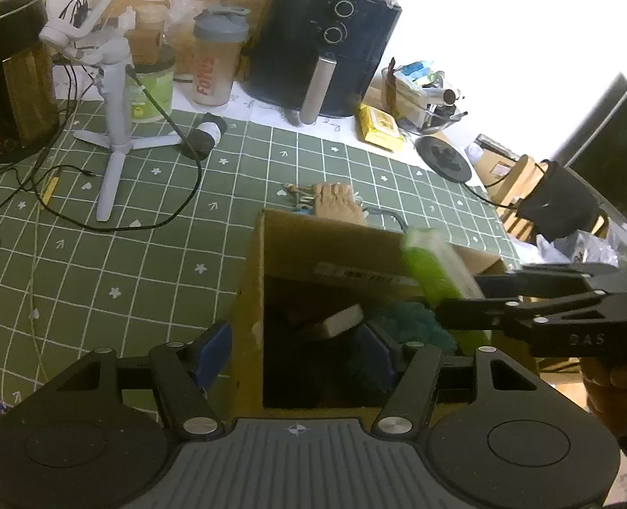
Input: distance from camera to the point at (141, 370) in cm? Return JSON.
Output: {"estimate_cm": 8.2}
Input: quick q: the point at (114, 29) farther from cam than the point at (174, 178)? Return JSON.
Output: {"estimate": true}
Input: What depth does the camera see the point at (564, 370) at in cm? Return JSON.
Output: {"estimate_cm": 65.6}
Input: For this image, determine the depth of the point at (409, 125). Answer in cm. Return JSON.
Output: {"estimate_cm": 71.7}
Input: Camera distance of the point at (257, 84) in cm? Return JSON.
Output: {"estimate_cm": 58.7}
Input: In three-dimensional space, how far apart are the point at (174, 178) and the point at (141, 370) in cm? Return JSON.
Output: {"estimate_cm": 41.3}
